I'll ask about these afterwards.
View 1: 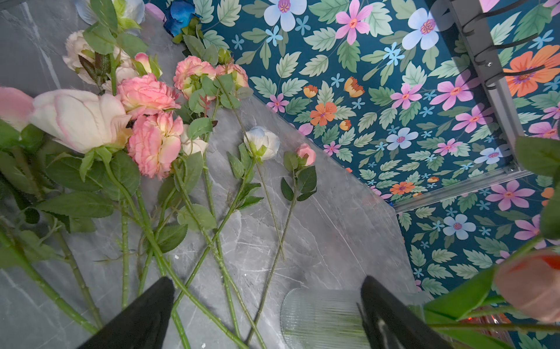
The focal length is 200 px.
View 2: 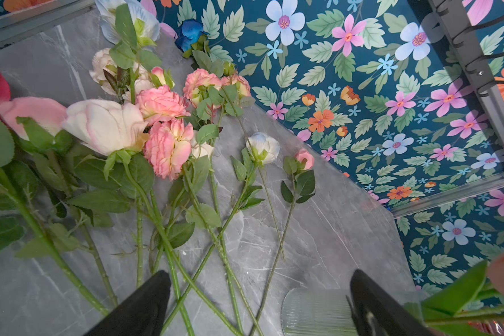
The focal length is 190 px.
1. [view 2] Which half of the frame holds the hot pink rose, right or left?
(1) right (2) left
(2) left
